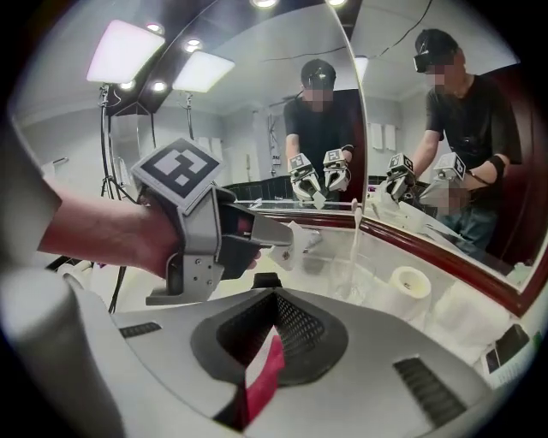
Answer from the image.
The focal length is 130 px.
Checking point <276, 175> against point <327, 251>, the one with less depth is point <327, 251>.
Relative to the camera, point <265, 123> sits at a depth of 183 centimetres.
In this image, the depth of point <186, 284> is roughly 10 centimetres.
